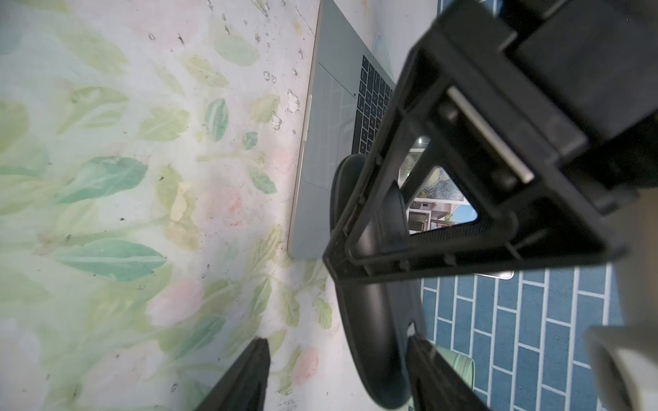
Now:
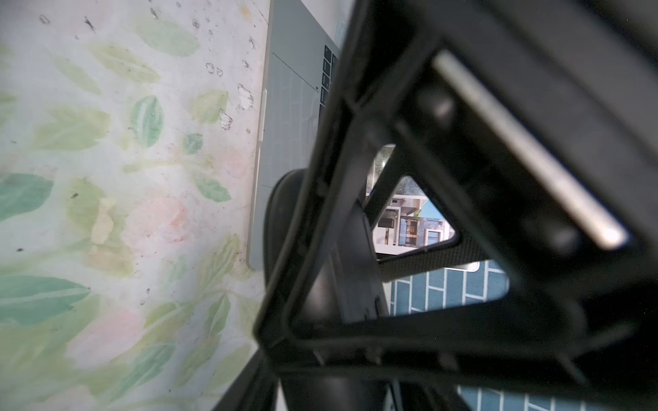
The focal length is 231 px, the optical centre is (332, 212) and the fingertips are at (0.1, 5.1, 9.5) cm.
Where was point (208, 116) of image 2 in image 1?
[263, 117]
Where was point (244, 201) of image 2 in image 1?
[287, 194]
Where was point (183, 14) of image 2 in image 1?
[248, 30]
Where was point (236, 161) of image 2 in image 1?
[283, 158]
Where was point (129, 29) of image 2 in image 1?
[208, 43]
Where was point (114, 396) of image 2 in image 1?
[177, 354]
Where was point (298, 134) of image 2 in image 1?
[335, 135]
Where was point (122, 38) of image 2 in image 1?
[202, 51]
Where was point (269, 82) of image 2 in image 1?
[313, 88]
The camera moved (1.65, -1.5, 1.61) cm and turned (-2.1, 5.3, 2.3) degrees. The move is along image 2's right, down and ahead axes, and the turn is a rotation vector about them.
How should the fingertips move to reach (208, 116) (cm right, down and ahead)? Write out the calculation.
In image 1: (263, 117)
Lens distortion: small
Corrected for the turn = (263, 117) rotated by (2.1, -5.3, -2.3) degrees = (233, 107)
Shift in x = 233 - 208 = 25 px
Pixels from centre = 233 - 332 = -99 px
Depth = (focal length · move right - pixels from centre · move ahead) / shift = (231 · 1.65 - (-99) · 1.61) / 25 = (381.15 - (-159.39)) / 25 = 540.54 / 25 = 21.6 cm
Right of the camera ≈ -11.6 cm
Down from the camera ≈ -8.4 cm
From the fingertips = (right, down, depth) - fingertips = (-11.6, -8.4, 21.6) - (0.1, 5.1, 9.5) = (-11.7, -13.5, 12.1) cm
Is that point where the fingertips would close? no
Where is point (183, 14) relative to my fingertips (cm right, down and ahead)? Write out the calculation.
In image 1: (248, 30)
Lens distortion: small
Corrected for the turn = (248, 30) rotated by (2.1, -5.3, -2.3) degrees = (212, 12)
Shift in x = 212 - 183 = 29 px
Pixels from centre = 212 - 332 = -120 px
Depth = (focal length · move right - pixels from centre · move ahead) / shift = (231 · 1.65 - (-120) · 1.61) / 29 = (381.15 - (-193.2)) / 29 = 574.35 / 29 = 19.8 cm
Right of the camera ≈ -12.8 cm
Down from the camera ≈ -15.9 cm
From the fingertips = (right, down, depth) - fingertips = (-12.8, -15.9, 19.8) - (0.1, 5.1, 9.5) = (-12.9, -21.0, 10.3) cm
Is that point where the fingertips would close? no
